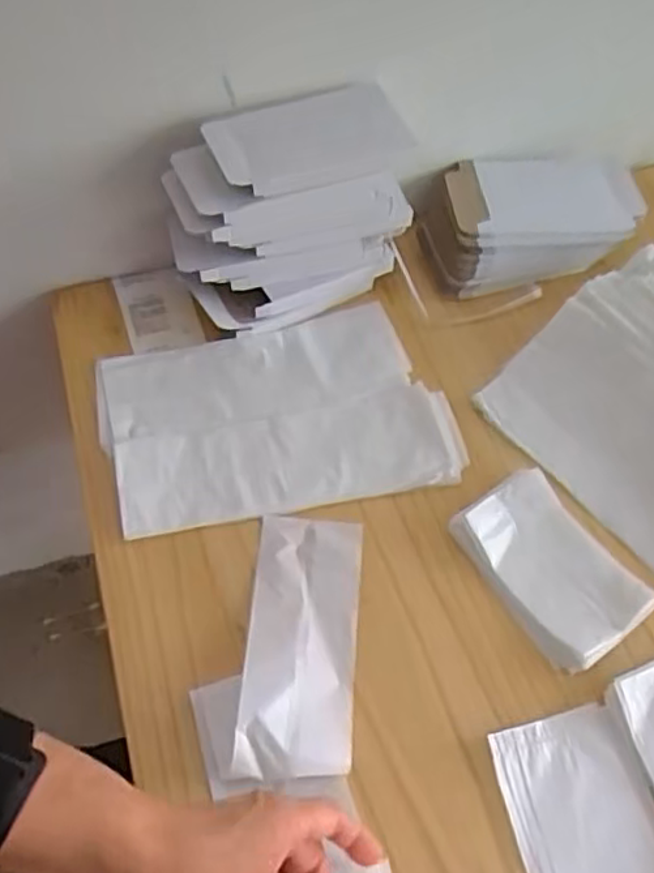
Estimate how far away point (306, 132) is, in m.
0.601
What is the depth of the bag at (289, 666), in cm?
51.1
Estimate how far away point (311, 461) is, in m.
0.596
